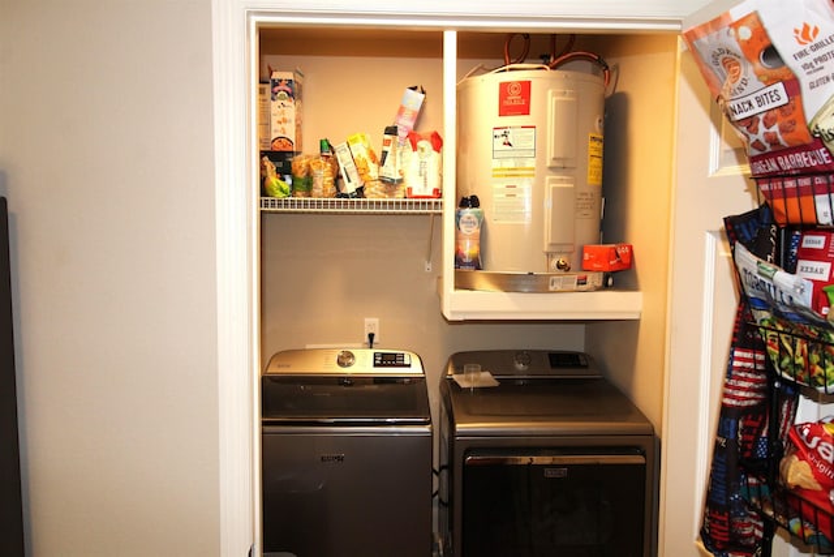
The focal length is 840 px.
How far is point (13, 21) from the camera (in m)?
2.104
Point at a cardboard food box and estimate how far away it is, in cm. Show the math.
Position in the image: (284, 111)
Endpoints: (283, 150), (286, 72)
Apparent span = sqrt((286 - 283)**2 + (150 - 72)**2) = 78 px
Actual span ~ 30.5 cm
Depth = focal length * actual span / apparent span = 840 * 30.5 / 78 = 328.5 cm
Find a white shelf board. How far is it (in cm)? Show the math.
Position in the image: (542, 304)
Endpoints: (443, 307), (641, 304)
Apparent span = sqrt((641 - 443)**2 + (307 - 304)**2) = 198 px
Actual span ~ 71.1 cm
Depth = focal length * actual span / apparent span = 840 * 71.1 / 198 = 301.6 cm
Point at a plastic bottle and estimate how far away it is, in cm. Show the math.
Position in the image: (468, 234)
Endpoints: (467, 269), (469, 196)
Apparent span = sqrt((469 - 467)**2 + (269 - 196)**2) = 73 px
Actual span ~ 26.3 cm
Depth = focal length * actual span / apparent span = 840 * 26.3 / 73 = 302.6 cm
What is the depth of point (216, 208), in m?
2.156
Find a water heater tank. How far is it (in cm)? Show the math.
Position in the image: (533, 165)
Endpoints: (525, 65), (538, 271)
Apparent span = sqrt((538 - 525)**2 + (271 - 65)**2) = 206 px
Actual span ~ 74.0 cm
Depth = focal length * actual span / apparent span = 840 * 74.0 / 206 = 301.7 cm
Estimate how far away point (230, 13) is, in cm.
213.1
